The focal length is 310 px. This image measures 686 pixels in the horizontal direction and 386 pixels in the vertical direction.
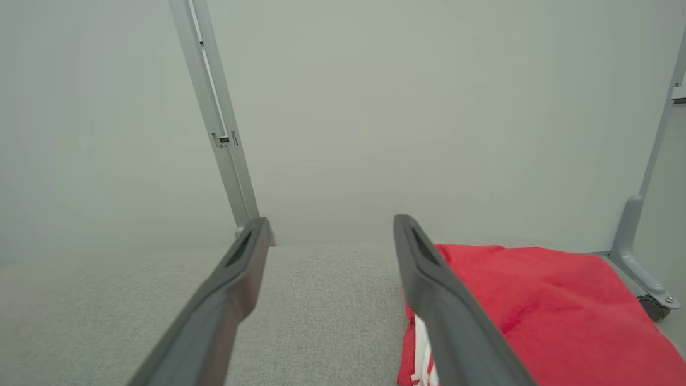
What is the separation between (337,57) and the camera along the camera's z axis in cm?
68.4

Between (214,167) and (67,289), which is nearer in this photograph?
(67,289)

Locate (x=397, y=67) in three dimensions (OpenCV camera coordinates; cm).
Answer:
(11.8, -26.9, 69.1)

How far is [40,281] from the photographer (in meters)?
0.479

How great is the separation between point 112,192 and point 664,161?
1397 millimetres

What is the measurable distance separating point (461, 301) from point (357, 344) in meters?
0.268

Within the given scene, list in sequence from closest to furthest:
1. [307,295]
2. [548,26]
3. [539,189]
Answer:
[307,295]
[548,26]
[539,189]

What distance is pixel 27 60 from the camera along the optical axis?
0.687 m

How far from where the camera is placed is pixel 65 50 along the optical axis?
0.680 meters

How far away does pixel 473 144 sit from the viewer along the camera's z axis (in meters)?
0.751

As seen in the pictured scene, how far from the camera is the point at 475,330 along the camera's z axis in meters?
0.070

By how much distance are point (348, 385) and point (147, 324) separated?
25.8cm

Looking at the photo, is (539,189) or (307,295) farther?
(539,189)

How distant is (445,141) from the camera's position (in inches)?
29.52

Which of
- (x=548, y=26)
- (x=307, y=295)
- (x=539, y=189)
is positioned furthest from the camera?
(x=539, y=189)

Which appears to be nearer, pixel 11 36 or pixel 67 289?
pixel 67 289

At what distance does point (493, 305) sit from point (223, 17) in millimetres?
721

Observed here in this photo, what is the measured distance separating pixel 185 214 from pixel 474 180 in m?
0.775

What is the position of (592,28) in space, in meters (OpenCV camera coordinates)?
(0.502, -0.330, 0.649)

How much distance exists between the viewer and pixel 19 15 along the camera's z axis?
2.113 feet

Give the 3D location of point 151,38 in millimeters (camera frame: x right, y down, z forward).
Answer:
(-434, -350, 674)

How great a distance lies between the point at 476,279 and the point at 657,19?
74.5 centimetres

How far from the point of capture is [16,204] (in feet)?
2.797
